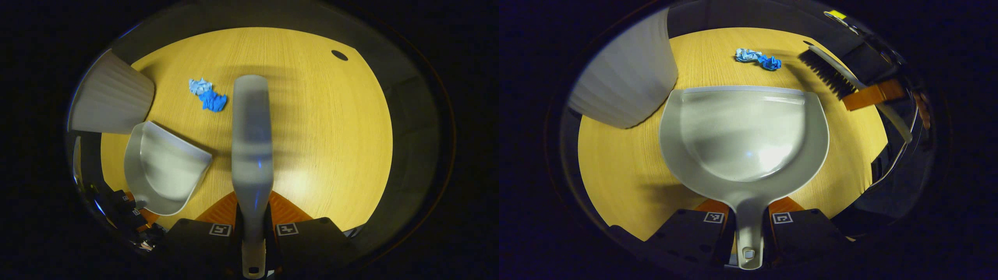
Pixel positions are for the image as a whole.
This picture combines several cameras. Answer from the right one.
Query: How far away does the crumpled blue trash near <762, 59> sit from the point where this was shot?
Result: Around 0.208 m.
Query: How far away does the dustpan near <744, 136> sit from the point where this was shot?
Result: Around 0.163 m.
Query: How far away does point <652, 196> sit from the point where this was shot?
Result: Around 0.147 m.
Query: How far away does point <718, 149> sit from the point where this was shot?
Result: Around 0.158 m.
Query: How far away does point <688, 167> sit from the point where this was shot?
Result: Around 0.130 m.
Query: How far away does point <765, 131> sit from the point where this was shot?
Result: Around 0.165 m.
